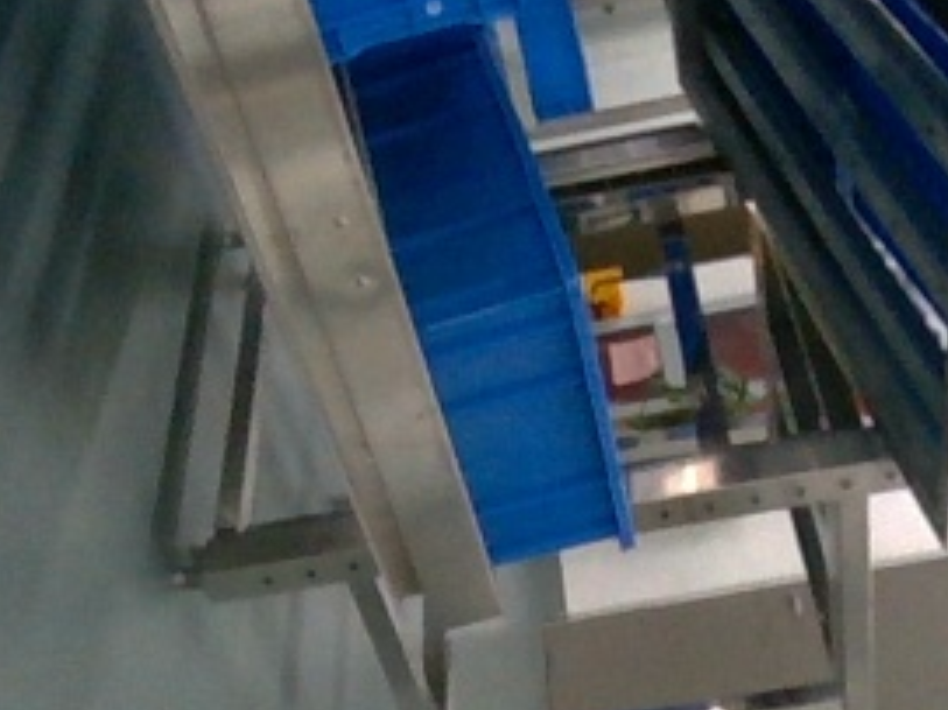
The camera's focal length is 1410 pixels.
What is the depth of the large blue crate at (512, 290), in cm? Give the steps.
Physical size ≈ 14.1 cm
Endpoints: (413, 321), (573, 272)
Size in pixels = sqrt((573 - 413)^2 + (321 - 272)^2) = 167 px
Depth = focal length * physical size / size in pixels = 1410 * 14.1 / 167 = 119.0 cm
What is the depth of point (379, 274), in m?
1.09
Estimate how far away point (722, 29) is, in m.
1.90
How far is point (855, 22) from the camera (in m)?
1.35
